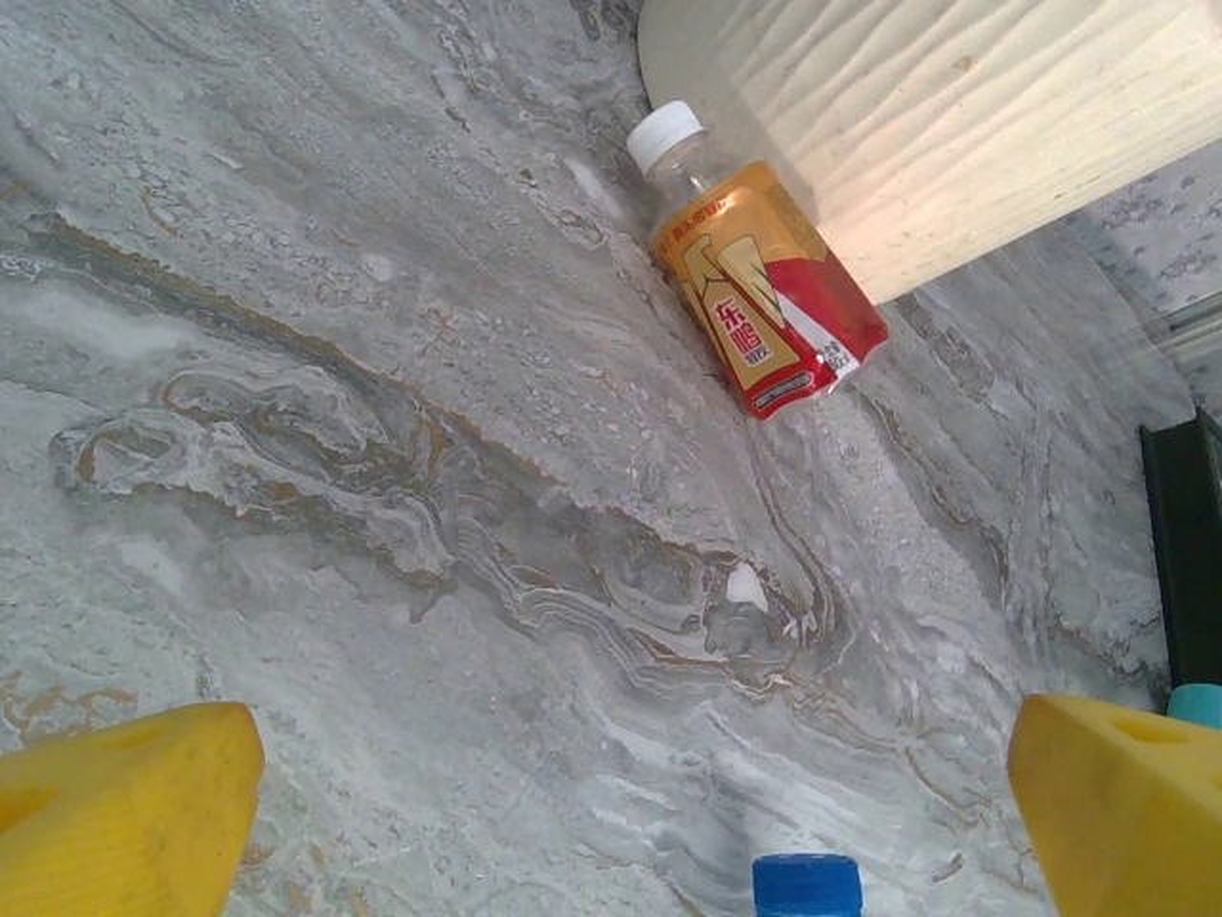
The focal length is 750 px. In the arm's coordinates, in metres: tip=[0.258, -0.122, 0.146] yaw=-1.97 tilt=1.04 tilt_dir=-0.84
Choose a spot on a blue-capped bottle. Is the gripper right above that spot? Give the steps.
Blue-capped bottle: at (795, 883)
Spot straight below the gripper: (328, 779)
Error right in the image: about 0.130 m
Error up in the image: about -0.025 m
Image right, in the arm's axes = (cos(yaw), sin(yaw)) = (cos(-1.97), sin(-1.97)) = (-0.389, -0.921)
Image up, in the arm's axes = (-sin(yaw), cos(yaw)) = (0.921, -0.389)
Move = error right * image right + error up * image up = 0.130 * (-0.389, -0.921) + (-0.025) * (0.921, -0.389) = (-0.074, -0.110) m
New position = tip + move = (0.258, -0.122) + (-0.074, -0.110) = (0.184, -0.232) m
Distance to move = sqrt((-0.074)^2 + (-0.110)^2) = 0.133 m
Lined up (within 0.02 m)? 0.133 >= 0.02, so no
